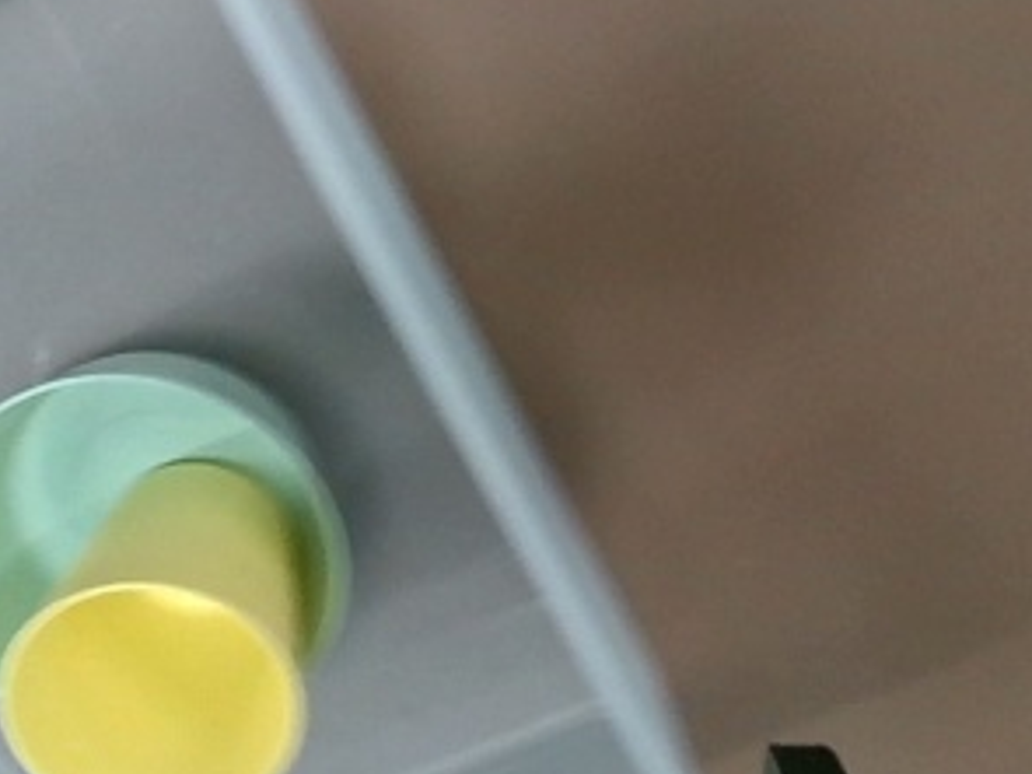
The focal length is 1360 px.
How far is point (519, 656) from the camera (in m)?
0.442
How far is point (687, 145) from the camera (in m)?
0.385
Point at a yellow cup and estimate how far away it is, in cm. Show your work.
Position in the image: (152, 684)
Opposite edges: (70, 570), (299, 749)
Size in pixels = √((299 - 70)² + (749 - 570)²) = 291 px
True size ≈ 6.5 cm
Distance = focal length · true size / size in pixels = 1360 · 6.5 / 291 = 30.4 cm
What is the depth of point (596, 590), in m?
0.393
